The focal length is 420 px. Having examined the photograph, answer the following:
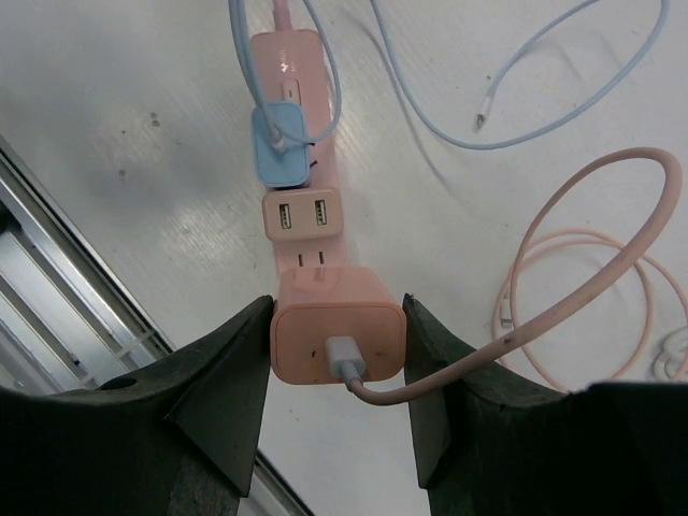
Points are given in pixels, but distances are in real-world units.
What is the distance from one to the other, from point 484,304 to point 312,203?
156 mm

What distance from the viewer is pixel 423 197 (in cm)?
29.0

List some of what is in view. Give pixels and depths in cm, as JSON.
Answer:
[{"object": "pink charger plug", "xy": [337, 330], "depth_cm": 12.9}]

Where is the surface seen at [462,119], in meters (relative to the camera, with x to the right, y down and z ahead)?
(0.075, -0.093, 0.288)

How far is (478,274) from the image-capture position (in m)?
0.30

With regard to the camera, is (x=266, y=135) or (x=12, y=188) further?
(x=12, y=188)

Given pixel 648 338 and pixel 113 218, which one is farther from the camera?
pixel 648 338

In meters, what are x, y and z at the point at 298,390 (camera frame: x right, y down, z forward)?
(-0.038, 0.094, 0.294)

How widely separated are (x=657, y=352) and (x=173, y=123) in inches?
15.01

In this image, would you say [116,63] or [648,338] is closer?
[116,63]

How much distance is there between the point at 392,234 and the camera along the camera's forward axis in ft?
0.95

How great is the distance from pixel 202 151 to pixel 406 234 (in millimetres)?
147

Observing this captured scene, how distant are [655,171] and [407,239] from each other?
187mm

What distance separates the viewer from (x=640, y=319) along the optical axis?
0.31m

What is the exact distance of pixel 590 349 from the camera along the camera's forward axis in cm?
30.8

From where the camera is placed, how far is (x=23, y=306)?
27.3cm

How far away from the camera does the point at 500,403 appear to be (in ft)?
0.20

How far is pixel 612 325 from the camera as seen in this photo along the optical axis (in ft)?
1.01
